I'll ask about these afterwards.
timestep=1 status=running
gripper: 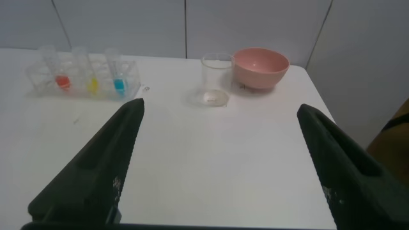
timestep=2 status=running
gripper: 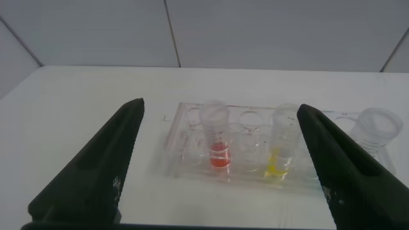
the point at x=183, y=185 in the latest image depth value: 28.9 cm
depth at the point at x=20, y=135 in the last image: 38.0 cm
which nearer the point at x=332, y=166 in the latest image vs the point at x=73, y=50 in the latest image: The point at x=332, y=166 in the latest image
